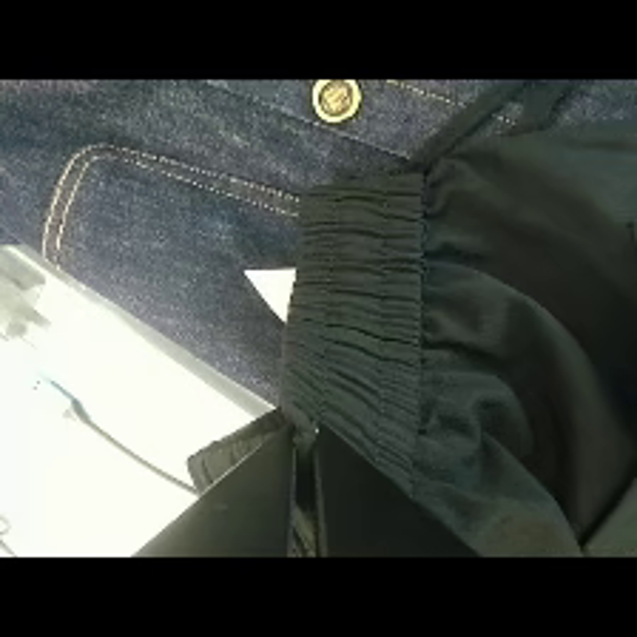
The camera sees the spot at 21,297 at a depth of 14.5 inches.
The depth of the spot at 24,516 is 16.0 inches.
Measured in 3D, the distance from the spot at 24,516 to the spot at 49,362 is 4.0 inches.
A string stretched from the spot at 186,302 to the spot at 183,442 would measure 3.9 inches.
The photo places the spot at 183,442 at a depth of 14.1 inches.
Comparing how far the spot at 49,362 and the spot at 154,149 are from the camera, the nearer is the spot at 154,149.
